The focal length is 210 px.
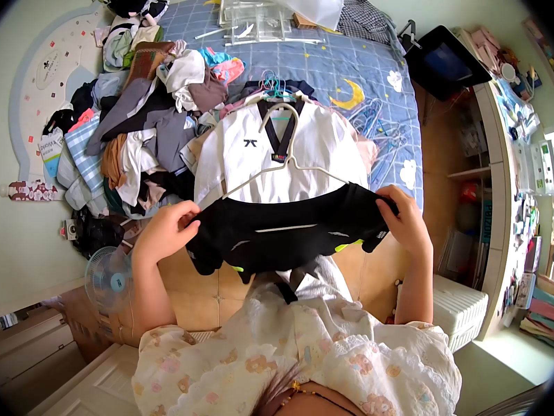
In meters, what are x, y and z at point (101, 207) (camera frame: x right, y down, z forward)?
(-0.945, -0.006, 0.860)

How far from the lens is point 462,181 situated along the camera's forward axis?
1399 millimetres

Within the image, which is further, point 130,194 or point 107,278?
point 107,278

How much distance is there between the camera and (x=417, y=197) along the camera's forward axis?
0.940 m

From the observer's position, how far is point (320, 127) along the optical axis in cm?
80.3

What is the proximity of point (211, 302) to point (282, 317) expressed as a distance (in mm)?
1184

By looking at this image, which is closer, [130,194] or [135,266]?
[135,266]

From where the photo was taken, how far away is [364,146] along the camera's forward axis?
0.862 metres

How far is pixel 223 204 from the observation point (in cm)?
34.2

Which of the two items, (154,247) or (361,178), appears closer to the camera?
(154,247)

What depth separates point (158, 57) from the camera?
834 millimetres

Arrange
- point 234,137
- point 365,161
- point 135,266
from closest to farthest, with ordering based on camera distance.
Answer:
point 135,266 < point 234,137 < point 365,161

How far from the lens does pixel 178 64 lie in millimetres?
737

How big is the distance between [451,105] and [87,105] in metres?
2.521

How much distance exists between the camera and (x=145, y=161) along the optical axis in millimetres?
773

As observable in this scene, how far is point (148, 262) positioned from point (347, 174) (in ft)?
2.435

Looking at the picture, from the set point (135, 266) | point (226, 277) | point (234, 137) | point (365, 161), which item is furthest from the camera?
point (226, 277)

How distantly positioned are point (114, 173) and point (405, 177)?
1392 millimetres

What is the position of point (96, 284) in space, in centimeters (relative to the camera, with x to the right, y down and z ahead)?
(-98.8, 42.4, 79.9)

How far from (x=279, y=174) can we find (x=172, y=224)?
1.853 feet

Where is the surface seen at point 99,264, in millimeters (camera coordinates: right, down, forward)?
(-993, 317, 861)

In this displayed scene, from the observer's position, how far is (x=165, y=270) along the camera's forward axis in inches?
53.42

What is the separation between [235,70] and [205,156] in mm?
508
